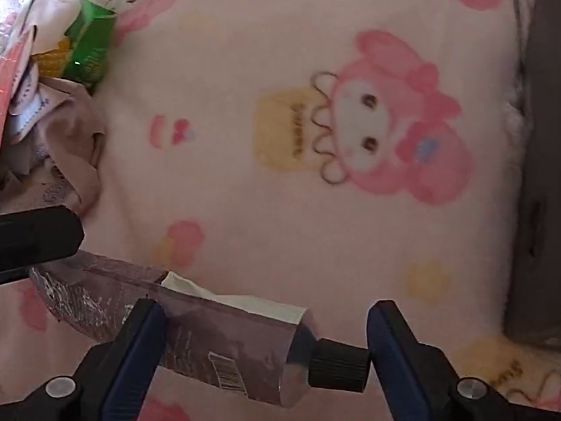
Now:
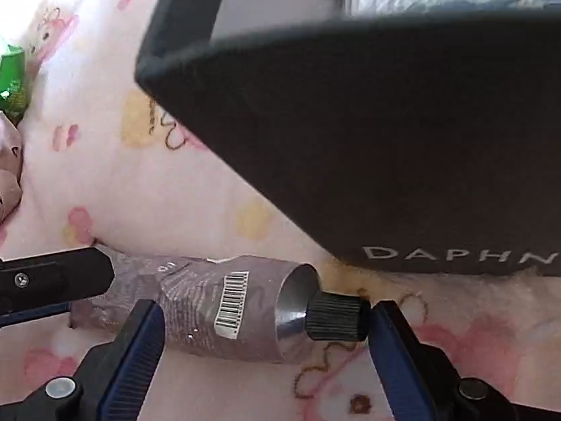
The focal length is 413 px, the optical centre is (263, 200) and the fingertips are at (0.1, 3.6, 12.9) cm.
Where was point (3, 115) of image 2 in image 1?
[82, 90]
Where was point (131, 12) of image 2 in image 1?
out of view
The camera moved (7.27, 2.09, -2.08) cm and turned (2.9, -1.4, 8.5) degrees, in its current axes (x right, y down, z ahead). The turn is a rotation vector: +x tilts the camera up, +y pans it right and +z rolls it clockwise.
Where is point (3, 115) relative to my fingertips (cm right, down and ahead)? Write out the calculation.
Same point in image 1: (82, 90)
Lens distortion: too large to triangulate
Depth ≈ 23.1 cm
Right of the camera ≈ -17.3 cm
Down from the camera ≈ -5.6 cm
From the fingertips = (right, down, depth) − fingertips = (-17.3, -5.6, 23.1) − (0.1, 3.6, 12.9) = (-17.4, -9.2, 10.2) cm
Would closing now pinch that exact spot? no
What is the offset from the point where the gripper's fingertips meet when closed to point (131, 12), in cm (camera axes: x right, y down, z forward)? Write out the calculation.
Same point in image 1: out of view, so can't triangulate
Depth ≈ 24.0 cm
Right of the camera ≈ -8.6 cm
Down from the camera ≈ -12.3 cm
From the fingertips = (right, down, depth) − fingertips = (-8.6, -12.3, 24.0) − (0.1, 3.6, 12.9) = (-8.7, -15.9, 11.1) cm
Would closing now pinch that exact spot? no
